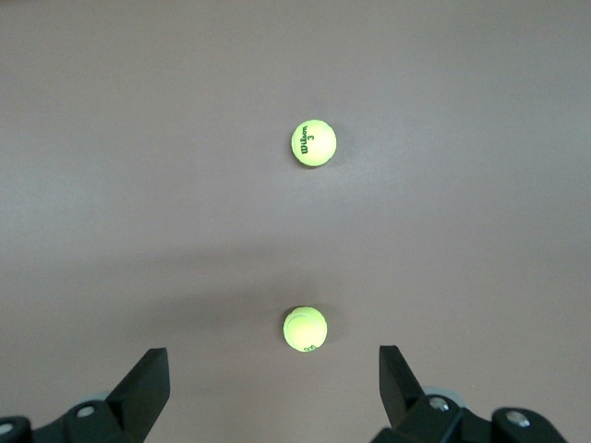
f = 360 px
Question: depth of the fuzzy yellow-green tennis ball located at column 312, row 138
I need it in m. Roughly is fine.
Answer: It's roughly 0.52 meters from the lens.

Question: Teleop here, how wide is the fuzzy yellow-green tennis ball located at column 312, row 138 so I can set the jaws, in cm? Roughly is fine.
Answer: About 7 centimeters across.

